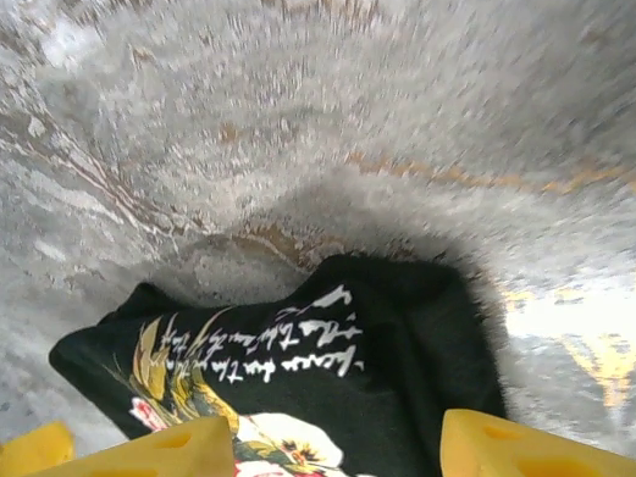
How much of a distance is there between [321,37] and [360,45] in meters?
0.011

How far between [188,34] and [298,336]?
9.3 centimetres

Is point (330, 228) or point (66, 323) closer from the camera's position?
point (330, 228)

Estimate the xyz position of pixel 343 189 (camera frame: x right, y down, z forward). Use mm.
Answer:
(8, -14, 139)

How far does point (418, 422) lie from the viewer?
0.427ft

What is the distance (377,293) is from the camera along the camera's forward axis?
0.426 feet

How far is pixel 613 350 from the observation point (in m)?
0.117

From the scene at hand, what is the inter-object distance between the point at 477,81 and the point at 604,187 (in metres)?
0.035

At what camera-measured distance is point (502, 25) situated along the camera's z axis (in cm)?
9.5

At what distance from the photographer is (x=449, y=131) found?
0.112 meters

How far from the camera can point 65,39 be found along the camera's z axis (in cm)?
17.6

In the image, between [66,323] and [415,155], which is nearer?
[415,155]

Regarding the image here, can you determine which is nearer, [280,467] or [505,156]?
[505,156]

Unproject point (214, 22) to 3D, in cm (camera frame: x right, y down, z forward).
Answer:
(-2.9, -6.0, 13.4)

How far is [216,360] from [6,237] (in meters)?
0.243

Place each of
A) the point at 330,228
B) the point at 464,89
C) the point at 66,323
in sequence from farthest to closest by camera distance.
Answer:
1. the point at 66,323
2. the point at 330,228
3. the point at 464,89

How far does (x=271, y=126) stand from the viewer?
0.142 metres

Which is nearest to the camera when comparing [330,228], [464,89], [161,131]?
[464,89]

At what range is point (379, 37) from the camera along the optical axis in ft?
0.362

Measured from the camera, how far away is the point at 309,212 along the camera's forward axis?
0.499ft

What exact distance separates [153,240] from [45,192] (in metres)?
0.080

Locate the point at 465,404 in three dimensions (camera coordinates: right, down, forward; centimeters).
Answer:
(4.2, 4.8, 13.3)

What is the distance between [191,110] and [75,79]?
0.061m
